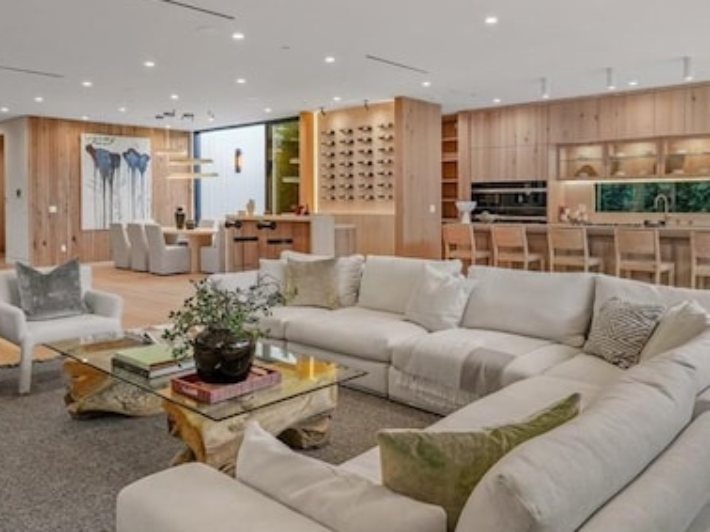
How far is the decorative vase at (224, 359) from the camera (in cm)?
258.2
